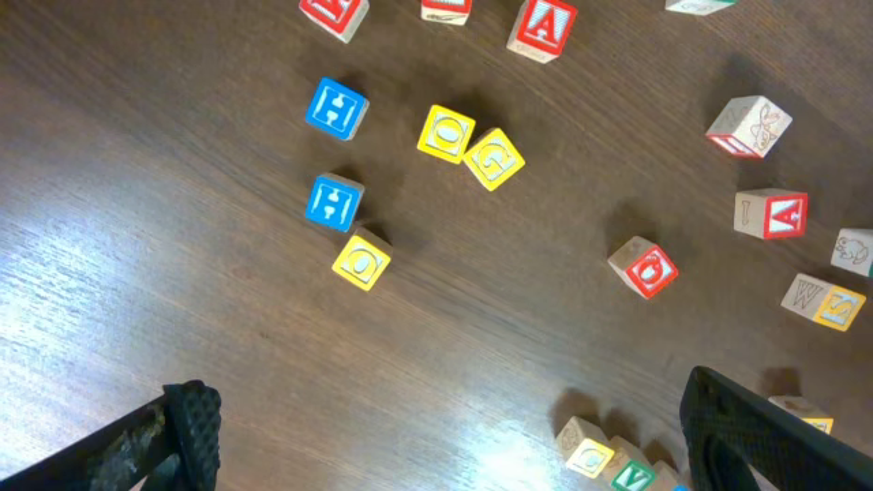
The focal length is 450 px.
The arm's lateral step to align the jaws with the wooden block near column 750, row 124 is 21.0 centimetres to the right.
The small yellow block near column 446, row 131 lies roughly 22.0 centimetres from the fingertips.
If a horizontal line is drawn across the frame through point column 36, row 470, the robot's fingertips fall above it.
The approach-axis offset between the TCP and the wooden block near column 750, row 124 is 22.9 centimetres.
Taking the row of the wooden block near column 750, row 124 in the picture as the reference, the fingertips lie below it.
